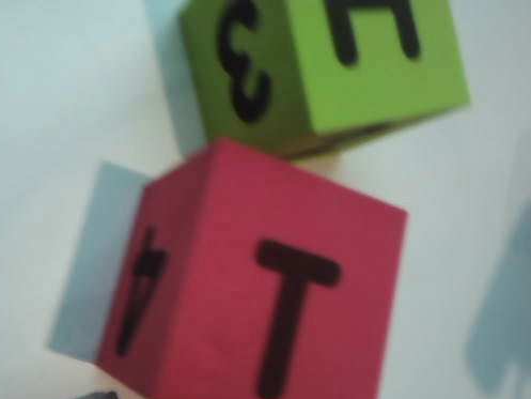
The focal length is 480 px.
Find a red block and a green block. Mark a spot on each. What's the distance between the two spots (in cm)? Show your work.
Red block: pixel (250, 310), depth ≈ 9.1 cm
Green block: pixel (297, 77), depth ≈ 10.4 cm
Offset in the image plane ≈ 5.0 cm
Depth offset = 10.4 - 9.1 = 1.3 cm
Total distance = sqrt(offset in the image plane^2 + depth offset^2) = sqrt(5.0^2 + 1.3^2) = 5.2 cm
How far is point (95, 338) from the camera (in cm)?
12.7
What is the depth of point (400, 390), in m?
0.17
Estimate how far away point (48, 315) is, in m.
0.12
